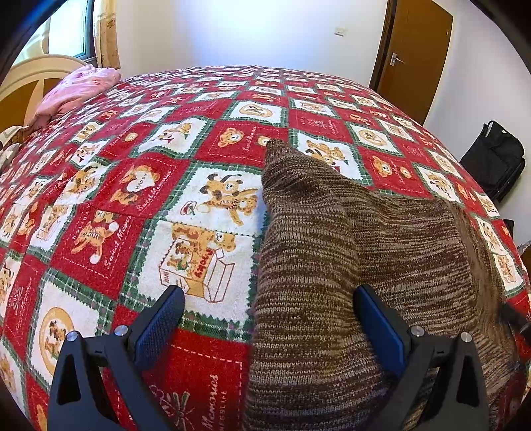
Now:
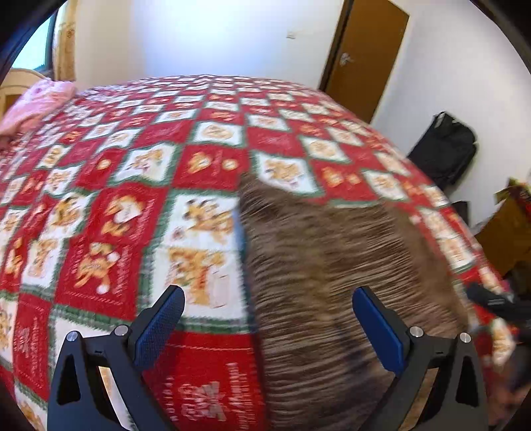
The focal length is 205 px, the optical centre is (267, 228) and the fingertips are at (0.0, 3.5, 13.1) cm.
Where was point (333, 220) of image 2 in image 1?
[381, 211]
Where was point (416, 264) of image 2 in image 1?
[474, 281]
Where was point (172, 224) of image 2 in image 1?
[185, 198]
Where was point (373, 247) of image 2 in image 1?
[427, 252]
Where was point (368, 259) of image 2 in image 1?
[418, 267]
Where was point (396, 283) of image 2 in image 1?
[451, 303]
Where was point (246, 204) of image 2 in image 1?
[274, 177]
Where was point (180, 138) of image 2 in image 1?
[215, 114]
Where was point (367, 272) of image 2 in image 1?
[415, 285]
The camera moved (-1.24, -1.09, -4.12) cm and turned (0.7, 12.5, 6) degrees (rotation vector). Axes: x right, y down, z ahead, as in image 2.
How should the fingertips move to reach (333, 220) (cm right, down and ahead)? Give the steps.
Same point in image 1: (381, 211)
Lens distortion: too large to triangulate
Depth by eye ≈ 18.4 cm
Right of the camera ≈ 6.2 cm
Down from the camera ≈ -0.7 cm
Offset = (right, down, depth) - fingertips = (6.2, -0.7, 18.4) - (0.0, 3.5, 13.1) = (6.2, -4.2, 5.3) cm
Between the fingers? no
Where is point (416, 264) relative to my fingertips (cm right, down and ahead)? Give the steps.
Same point in image 1: (474, 281)
Lens distortion: too large to triangulate
Depth by eye ≈ 16.4 cm
Right of the camera ≈ 15.0 cm
Down from the camera ≈ 3.7 cm
Offset = (right, down, depth) - fingertips = (15.0, 3.7, 16.4) - (0.0, 3.5, 13.1) = (15.0, 0.2, 3.3) cm
Between the fingers? no
